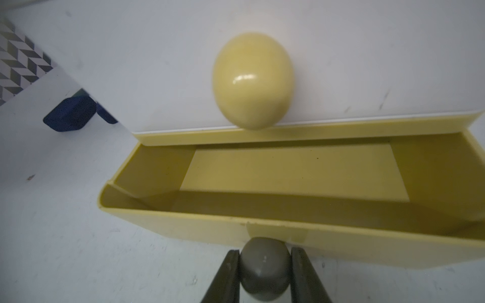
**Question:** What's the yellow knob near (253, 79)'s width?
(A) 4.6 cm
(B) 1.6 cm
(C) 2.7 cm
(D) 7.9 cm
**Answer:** (C)

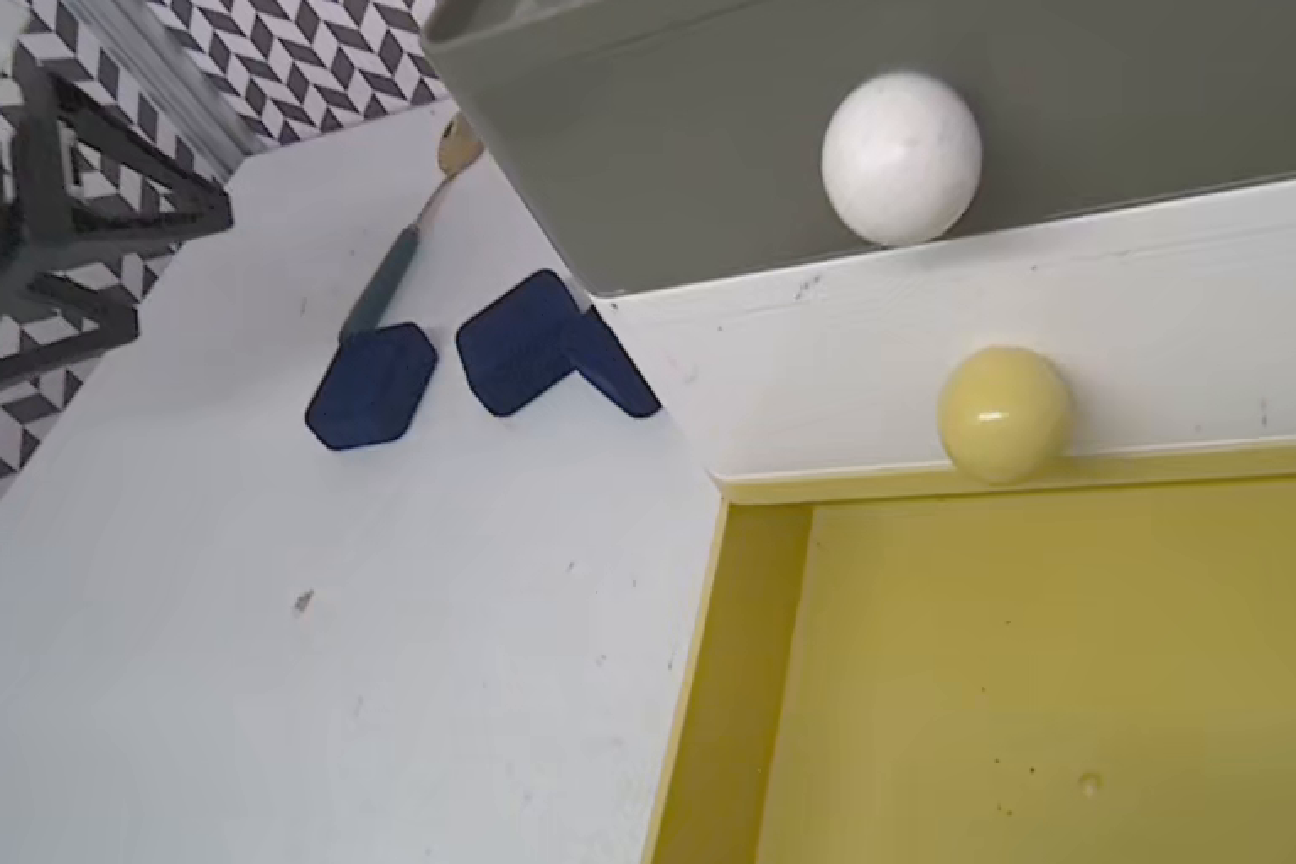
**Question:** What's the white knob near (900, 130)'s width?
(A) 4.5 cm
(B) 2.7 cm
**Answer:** (B)

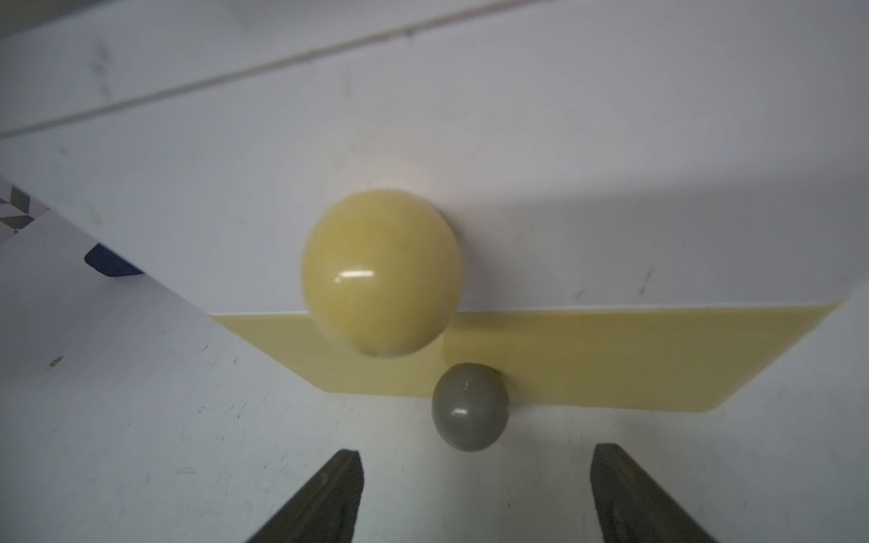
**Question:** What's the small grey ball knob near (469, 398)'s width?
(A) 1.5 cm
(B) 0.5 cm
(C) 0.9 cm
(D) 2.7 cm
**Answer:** (D)

